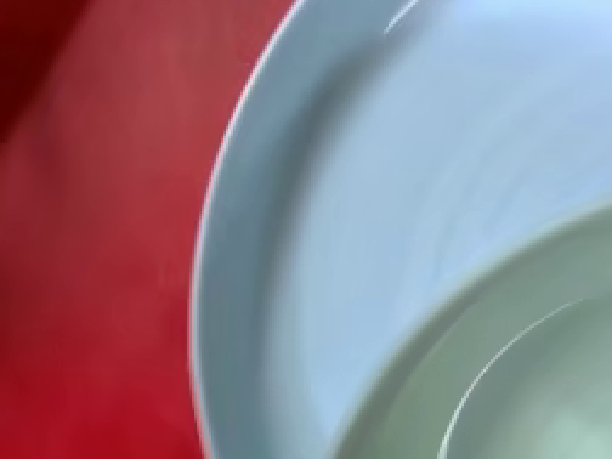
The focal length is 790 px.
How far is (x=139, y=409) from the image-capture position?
16.6 cm

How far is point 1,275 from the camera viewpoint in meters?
0.172

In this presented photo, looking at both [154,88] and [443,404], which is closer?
[443,404]

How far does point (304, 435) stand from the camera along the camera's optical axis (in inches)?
5.95

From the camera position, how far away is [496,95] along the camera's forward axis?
147 millimetres

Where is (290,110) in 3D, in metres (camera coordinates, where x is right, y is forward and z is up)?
(-0.003, 0.145, 0.022)

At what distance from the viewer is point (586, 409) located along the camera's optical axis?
13.9cm

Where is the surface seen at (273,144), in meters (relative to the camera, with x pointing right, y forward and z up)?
(-0.006, 0.146, 0.015)

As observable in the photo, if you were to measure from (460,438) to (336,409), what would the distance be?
2.5cm

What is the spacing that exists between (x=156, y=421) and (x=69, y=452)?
22 millimetres

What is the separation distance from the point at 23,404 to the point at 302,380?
0.065 metres

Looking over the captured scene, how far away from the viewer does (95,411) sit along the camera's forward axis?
0.168 m

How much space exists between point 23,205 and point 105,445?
55 millimetres

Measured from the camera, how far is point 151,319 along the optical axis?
0.542ft

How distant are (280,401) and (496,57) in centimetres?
7.6

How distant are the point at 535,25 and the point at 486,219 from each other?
0.036 meters

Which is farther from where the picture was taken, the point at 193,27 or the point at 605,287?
the point at 193,27

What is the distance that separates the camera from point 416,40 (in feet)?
0.486

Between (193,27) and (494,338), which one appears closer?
(494,338)

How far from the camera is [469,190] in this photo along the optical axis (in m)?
0.149

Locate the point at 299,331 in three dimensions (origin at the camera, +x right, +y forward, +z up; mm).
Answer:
(-1, 153, -20)
